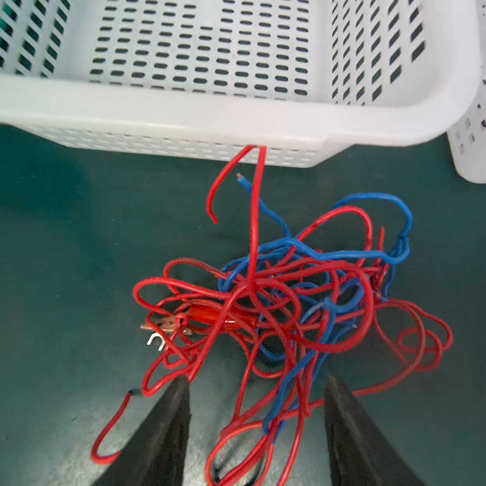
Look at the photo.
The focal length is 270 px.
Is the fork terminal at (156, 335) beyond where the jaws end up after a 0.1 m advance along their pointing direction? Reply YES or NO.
NO
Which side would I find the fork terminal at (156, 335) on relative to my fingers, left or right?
left
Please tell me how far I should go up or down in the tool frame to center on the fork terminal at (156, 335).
0.048 m down
